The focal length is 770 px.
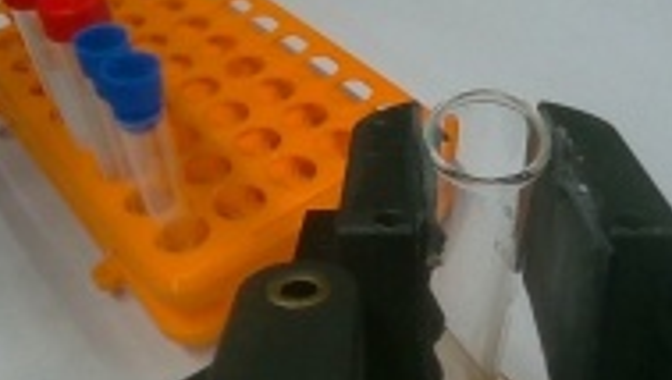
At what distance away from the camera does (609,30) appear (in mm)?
406

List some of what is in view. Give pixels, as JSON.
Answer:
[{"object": "clear open glass tube", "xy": [485, 239]}]

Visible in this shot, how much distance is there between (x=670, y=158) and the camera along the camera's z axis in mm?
333

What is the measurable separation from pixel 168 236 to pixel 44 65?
0.079 meters

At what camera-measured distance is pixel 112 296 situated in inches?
12.18

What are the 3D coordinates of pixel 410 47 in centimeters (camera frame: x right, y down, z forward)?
(4.1, -7.7, 41.0)

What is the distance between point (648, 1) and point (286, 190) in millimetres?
270

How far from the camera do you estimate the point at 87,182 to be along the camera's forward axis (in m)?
0.285

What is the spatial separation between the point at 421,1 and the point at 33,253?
0.248 m

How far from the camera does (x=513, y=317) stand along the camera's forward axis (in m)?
0.283

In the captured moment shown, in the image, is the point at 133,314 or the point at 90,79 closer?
the point at 90,79

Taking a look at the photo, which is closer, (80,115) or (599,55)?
(80,115)

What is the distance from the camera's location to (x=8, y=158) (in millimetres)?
373

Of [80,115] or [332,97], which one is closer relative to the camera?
[80,115]

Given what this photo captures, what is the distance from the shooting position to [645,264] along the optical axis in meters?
0.071

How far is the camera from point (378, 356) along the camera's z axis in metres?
0.083

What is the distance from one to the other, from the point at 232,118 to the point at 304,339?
0.255m

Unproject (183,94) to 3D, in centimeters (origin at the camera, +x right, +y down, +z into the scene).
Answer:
(-6.3, -4.0, 32.5)
